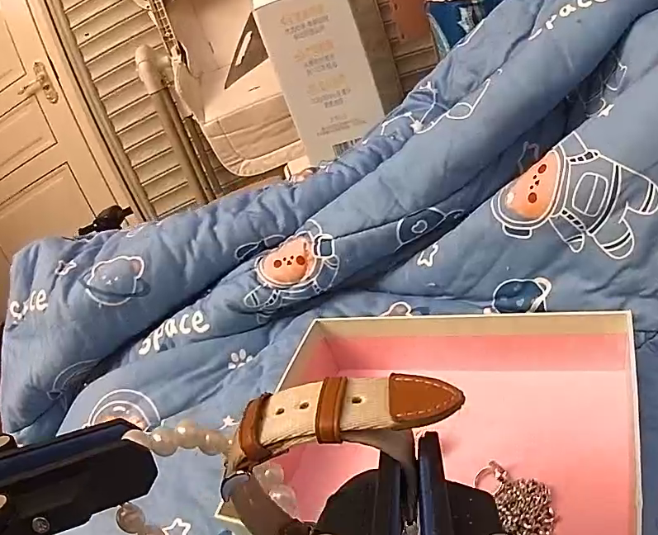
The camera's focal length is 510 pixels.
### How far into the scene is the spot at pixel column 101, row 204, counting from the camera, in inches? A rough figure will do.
~82 inches

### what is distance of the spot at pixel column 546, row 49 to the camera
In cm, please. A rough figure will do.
~32 centimeters

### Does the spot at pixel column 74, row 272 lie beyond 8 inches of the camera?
Yes

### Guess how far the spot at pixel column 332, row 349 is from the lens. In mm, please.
~348 millimeters

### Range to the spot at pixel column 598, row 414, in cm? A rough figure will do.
~25 centimeters

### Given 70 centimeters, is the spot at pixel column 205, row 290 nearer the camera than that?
Yes

